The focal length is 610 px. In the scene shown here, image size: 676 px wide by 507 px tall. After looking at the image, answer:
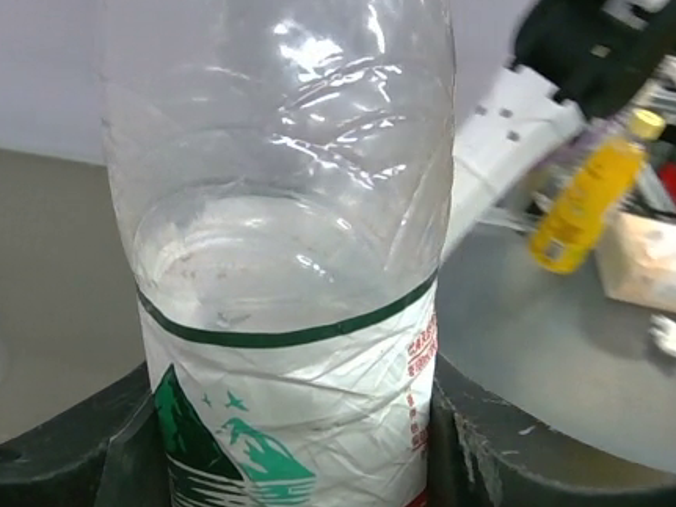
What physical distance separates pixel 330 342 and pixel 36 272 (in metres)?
0.613

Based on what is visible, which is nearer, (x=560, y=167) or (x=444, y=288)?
(x=444, y=288)

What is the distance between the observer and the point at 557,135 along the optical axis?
46.6 centimetres

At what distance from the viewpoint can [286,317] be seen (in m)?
0.080

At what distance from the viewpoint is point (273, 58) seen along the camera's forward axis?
78mm

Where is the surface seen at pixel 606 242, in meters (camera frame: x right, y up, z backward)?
(0.348, 0.014, -0.822)

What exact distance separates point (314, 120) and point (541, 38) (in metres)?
0.438

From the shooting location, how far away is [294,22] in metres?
0.079

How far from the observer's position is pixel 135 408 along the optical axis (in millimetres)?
92

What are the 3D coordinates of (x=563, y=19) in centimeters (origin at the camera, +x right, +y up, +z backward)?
(16.4, 17.0, -45.8)

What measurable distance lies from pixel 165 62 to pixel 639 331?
80.5 centimetres

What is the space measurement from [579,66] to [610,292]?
16.84 inches

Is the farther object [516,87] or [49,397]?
[49,397]

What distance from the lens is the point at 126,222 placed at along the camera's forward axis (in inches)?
3.55

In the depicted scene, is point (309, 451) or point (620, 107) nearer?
point (309, 451)

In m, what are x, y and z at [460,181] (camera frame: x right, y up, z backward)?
(0.092, 0.055, -0.475)

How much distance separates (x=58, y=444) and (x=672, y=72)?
4.793 ft

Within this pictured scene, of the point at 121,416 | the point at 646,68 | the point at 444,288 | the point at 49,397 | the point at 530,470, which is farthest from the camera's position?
the point at 444,288

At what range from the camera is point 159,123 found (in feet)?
0.270

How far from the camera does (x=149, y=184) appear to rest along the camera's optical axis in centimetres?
8.5

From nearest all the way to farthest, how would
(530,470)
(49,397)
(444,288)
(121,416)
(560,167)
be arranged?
(530,470)
(121,416)
(49,397)
(444,288)
(560,167)

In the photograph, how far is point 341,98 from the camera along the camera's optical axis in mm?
80
